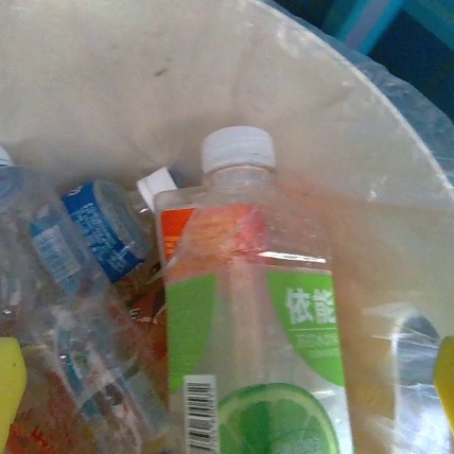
Q1. To put the bin located at [92, 60] dead centre, is aiming the camera a bit more to the left the correct fix?
Options: yes | no
A1. yes

Q2. Would the bin located at [92, 60] appear on the left or right if this photo were shown mirrored?
Options: left | right
A2. right

